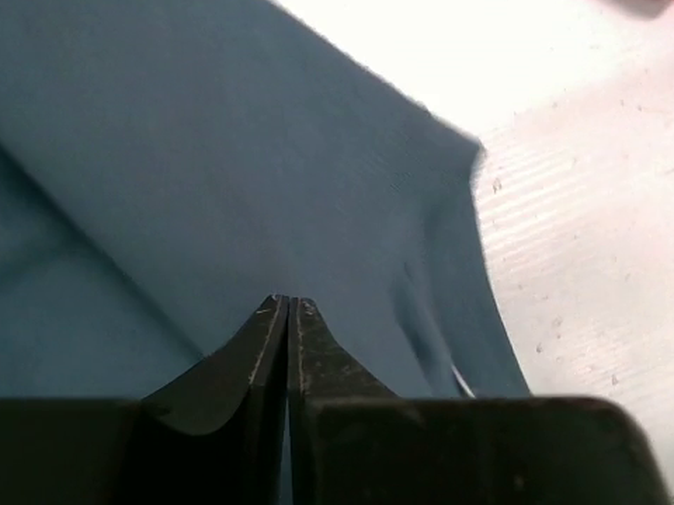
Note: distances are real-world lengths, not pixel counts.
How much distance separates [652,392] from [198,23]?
22.1 centimetres

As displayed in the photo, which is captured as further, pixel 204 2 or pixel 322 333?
pixel 204 2

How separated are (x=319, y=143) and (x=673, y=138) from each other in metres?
0.139

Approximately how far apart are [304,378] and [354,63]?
0.467 feet

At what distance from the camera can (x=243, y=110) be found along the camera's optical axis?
19.3cm

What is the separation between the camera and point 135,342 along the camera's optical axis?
7.53 inches

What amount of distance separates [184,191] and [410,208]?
0.081 m

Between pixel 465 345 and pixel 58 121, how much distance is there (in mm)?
164

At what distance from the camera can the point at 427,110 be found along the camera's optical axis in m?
0.201

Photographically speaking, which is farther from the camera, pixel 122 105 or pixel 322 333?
pixel 122 105

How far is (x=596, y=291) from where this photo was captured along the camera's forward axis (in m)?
0.215

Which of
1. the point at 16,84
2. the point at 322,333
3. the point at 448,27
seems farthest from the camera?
the point at 448,27

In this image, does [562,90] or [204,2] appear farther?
[562,90]

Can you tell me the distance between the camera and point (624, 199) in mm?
216

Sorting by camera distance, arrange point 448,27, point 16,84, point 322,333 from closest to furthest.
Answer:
point 322,333
point 16,84
point 448,27

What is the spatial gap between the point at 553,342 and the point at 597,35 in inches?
4.67

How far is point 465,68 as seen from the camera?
0.206m

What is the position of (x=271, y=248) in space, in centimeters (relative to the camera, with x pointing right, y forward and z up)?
(-2.3, 19.0, 0.1)

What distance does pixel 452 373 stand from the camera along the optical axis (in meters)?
0.204

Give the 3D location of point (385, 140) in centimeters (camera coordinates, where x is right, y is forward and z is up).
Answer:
(1.7, 20.0, 4.0)

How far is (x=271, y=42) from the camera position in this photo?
195mm

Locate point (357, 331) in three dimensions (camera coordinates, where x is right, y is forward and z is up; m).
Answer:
(0.007, 0.193, -0.028)

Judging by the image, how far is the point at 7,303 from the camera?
186mm
